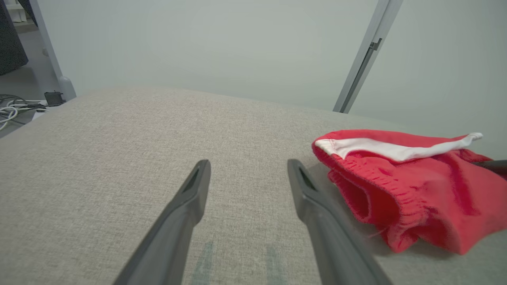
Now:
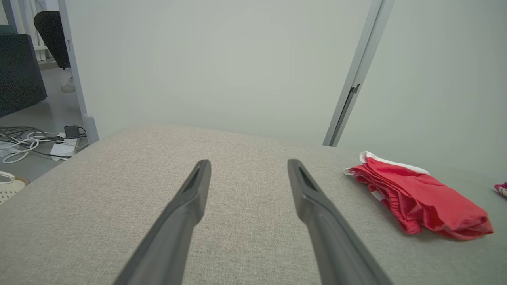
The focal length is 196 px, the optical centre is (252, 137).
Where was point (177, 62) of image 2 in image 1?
[160, 10]
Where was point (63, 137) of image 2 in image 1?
[44, 104]
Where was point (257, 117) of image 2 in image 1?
[257, 79]
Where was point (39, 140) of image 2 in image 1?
[17, 108]
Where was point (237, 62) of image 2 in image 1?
[234, 9]
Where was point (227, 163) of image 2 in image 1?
[216, 133]
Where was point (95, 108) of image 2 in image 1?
[72, 70]
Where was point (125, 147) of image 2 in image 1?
[86, 112]
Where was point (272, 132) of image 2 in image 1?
[274, 97]
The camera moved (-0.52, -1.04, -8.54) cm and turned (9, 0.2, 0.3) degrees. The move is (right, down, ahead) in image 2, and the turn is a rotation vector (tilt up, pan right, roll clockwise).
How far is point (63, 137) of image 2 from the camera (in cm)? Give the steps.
In image 1: (44, 104)
Lens distortion: too large to triangulate
Estimated depth: about 99.2 cm
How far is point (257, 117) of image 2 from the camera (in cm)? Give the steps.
In image 1: (257, 79)
Lens distortion: small
Corrected for the turn = (257, 79) rotated by (-9, -0.2, -0.3) degrees = (256, 111)
Disparity in y = 111 - 117 = -6 px, too small to triangulate
Estimated depth: about 76.5 cm
